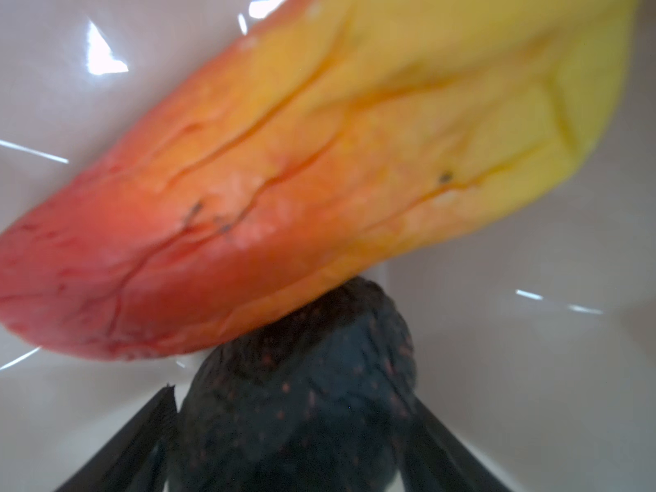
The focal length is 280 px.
camera distance: the surface at (384, 451) less than the surface at (455, 425)? (Y/N)
Y
Where along the depth axis is the surface at (381, 415), counting from the camera? Tell me briefly.
Roughly 6.3 cm.
What's the range from the camera to the surface at (162, 397)? Tell me briefly.
7.9 cm from the camera.
Checking: how far is the surface at (76, 75) from my camera right now? Tell me briefly.
Estimated at 5.1 cm.
Please report the distance between the lens and the surface at (12, 171). Answer in a sentence.
Its depth is about 5.4 cm.
Quick one: depth of the surface at (49, 182)? Tell me briefly.
Approximately 5.8 cm.
distance from the surface at (12, 171) to the surface at (162, 397)? Answer in a sentence.
I'd say 7.0 cm.
